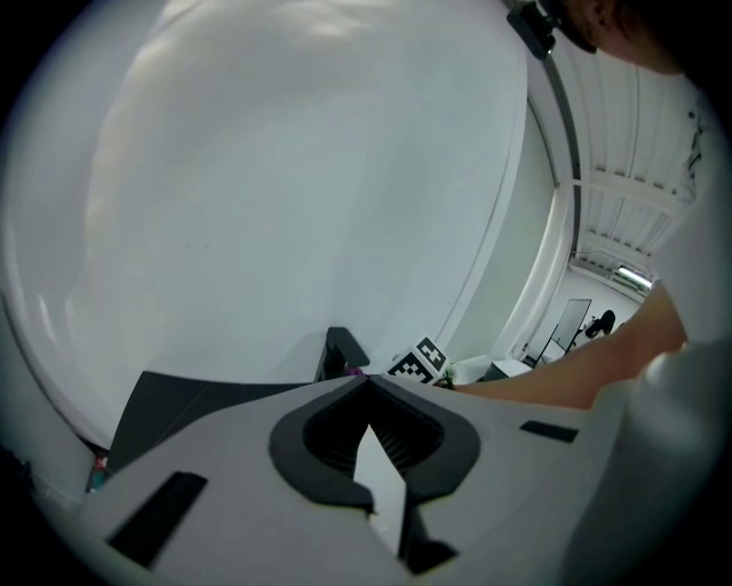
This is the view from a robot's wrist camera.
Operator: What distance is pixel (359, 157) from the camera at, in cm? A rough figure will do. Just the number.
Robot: 25
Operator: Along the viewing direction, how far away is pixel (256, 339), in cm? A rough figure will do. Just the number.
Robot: 30
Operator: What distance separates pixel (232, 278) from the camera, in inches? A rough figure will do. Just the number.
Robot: 9
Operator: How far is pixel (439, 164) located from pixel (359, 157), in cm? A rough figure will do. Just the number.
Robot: 19
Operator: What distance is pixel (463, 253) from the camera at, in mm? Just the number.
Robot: 460
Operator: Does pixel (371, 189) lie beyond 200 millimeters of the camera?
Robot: Yes.
